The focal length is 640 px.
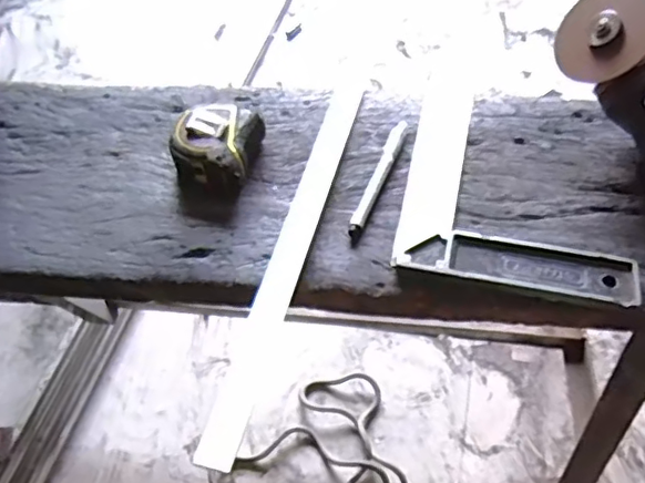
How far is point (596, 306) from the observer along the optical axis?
1.596ft

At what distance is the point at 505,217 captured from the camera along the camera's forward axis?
54.6cm

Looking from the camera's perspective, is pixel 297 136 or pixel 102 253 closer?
pixel 102 253

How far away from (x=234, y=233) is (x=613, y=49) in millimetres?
354

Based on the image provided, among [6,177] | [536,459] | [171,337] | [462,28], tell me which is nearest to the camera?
[6,177]

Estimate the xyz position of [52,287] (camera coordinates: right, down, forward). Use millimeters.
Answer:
(-227, 39, 535)

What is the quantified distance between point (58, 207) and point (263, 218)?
0.188m

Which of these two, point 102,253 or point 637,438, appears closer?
point 102,253

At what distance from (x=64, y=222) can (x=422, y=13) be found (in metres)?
1.019

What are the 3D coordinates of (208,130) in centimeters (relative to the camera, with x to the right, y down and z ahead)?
(-10.1, -9.9, 56.6)

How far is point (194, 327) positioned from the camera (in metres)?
0.938

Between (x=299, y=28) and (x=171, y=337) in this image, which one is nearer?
(x=171, y=337)

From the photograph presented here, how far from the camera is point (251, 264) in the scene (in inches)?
20.68

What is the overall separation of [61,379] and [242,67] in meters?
0.721

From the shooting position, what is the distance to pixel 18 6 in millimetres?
1450

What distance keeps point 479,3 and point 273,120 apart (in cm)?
92.1

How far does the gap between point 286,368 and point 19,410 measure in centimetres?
36.7

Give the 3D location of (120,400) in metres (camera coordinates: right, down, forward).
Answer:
(-0.279, 0.219, 0.877)

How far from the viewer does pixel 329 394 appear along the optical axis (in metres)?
0.872

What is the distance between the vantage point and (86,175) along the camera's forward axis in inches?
23.59

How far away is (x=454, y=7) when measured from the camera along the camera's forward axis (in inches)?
53.62

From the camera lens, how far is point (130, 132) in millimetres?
633

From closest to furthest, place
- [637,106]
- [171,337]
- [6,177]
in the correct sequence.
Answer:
1. [637,106]
2. [6,177]
3. [171,337]
